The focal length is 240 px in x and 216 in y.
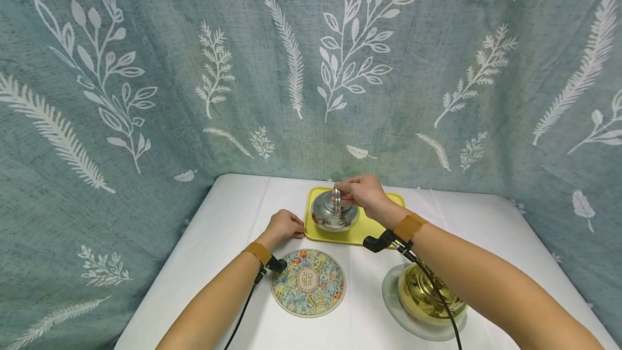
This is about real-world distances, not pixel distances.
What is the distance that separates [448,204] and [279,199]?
552 mm

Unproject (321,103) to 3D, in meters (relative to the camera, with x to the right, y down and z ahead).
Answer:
(0.047, -0.204, 0.622)

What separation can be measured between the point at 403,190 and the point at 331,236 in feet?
1.104

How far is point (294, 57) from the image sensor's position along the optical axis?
1.790 ft

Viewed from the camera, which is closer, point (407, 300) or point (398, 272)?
point (407, 300)

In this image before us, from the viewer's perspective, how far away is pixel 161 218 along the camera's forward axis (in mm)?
622

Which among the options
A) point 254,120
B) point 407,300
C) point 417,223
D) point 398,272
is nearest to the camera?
point 417,223

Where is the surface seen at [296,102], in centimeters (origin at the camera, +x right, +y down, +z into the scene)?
(-2.0, -21.5, 64.4)

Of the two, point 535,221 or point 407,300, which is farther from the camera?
point 535,221

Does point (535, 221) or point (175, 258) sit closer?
point (175, 258)

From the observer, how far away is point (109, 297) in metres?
0.486

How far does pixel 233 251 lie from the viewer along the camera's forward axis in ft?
2.121

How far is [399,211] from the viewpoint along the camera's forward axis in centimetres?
42.6

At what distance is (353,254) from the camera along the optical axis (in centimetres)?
63.6

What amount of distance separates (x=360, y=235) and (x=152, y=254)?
1.760 ft

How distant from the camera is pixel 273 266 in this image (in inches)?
21.69

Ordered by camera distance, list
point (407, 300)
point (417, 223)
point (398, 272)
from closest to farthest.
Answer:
1. point (417, 223)
2. point (407, 300)
3. point (398, 272)

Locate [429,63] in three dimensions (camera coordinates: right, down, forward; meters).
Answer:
(0.272, -0.267, 0.520)

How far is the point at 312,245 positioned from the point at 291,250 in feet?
0.192

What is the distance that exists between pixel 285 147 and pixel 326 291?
0.461 meters

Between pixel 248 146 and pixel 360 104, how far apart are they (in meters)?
0.376

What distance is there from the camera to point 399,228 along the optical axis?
0.414 meters

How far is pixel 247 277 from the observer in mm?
457
